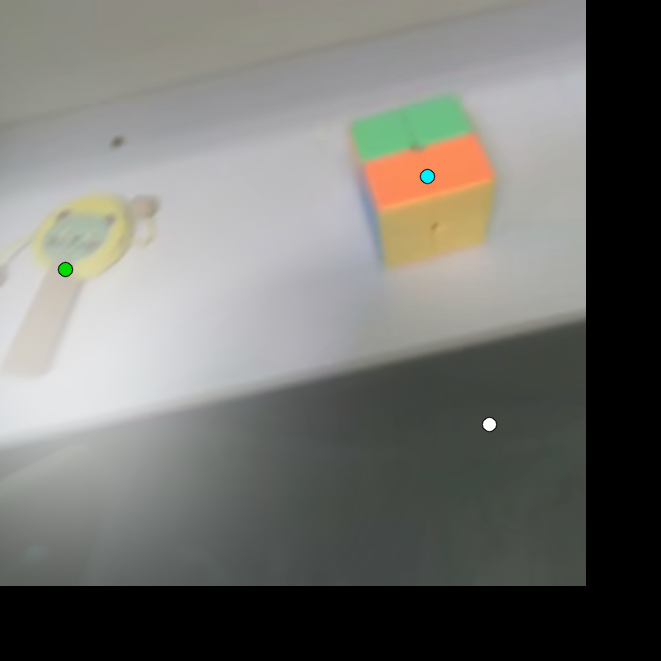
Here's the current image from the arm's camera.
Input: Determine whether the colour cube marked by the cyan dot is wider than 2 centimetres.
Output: yes
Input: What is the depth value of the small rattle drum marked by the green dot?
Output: approx. 26.8 centimetres
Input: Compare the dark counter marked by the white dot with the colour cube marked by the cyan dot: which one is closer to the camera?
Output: the colour cube
